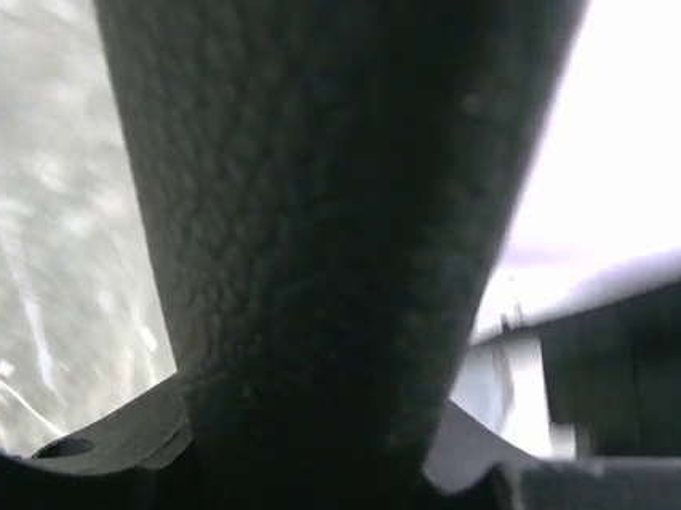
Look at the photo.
Q1. Compare pixel (x=16, y=328) with pixel (x=127, y=285): which one is closer to the camera?
[A] pixel (x=16, y=328)
[B] pixel (x=127, y=285)
A1. A

Q2. In this image, is pixel (x=202, y=472) over 5.1 cm away from the camera?
[A] Yes
[B] No
A2. A

Q3. depth from camera for pixel (x=630, y=90)
[A] 17.8 cm
[B] 34.7 cm
[C] 131.4 cm
[D] 67.5 cm
A3. D

Q4. Report the depth value at pixel (x=96, y=259).
[A] 68.3 cm
[B] 42.6 cm
A4. B

Q5. Estimate how far from the lens pixel (x=165, y=451) is.
[A] 51.1 cm
[B] 7.3 cm
[C] 26.7 cm
[D] 13.9 cm
A5. B

Q6. What distance separates pixel (x=96, y=259) from pixel (x=202, y=472)?
[A] 18.6 cm
[B] 37.9 cm
A6. B

